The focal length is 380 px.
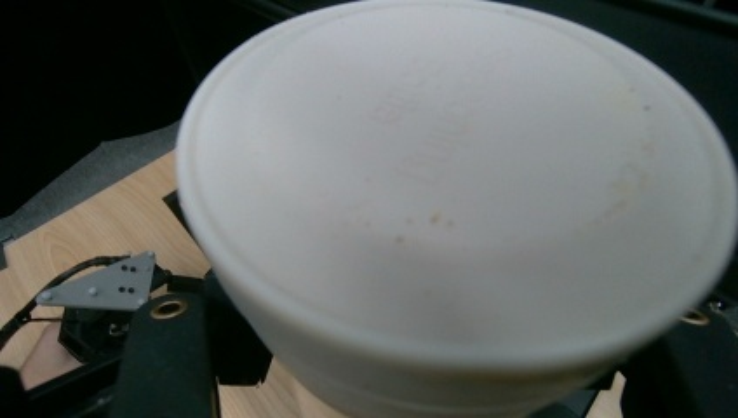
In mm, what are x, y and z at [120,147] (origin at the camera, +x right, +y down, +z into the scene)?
(-964, -239, 1464)

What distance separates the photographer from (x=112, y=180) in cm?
137.8

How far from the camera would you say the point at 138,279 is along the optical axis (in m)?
0.33

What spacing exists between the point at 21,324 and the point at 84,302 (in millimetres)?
197

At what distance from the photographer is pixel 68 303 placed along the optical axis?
0.30m

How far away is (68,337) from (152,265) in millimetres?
90

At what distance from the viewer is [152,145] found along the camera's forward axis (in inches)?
57.62

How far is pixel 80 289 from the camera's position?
30.4 centimetres

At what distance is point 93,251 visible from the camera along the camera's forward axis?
1.579 ft

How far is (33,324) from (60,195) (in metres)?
1.17

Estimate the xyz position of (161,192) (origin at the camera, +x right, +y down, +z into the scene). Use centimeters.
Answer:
(-30.1, -2.3, 54.7)

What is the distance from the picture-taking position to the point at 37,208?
1.29 metres

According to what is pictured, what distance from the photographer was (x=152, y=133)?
1493 millimetres
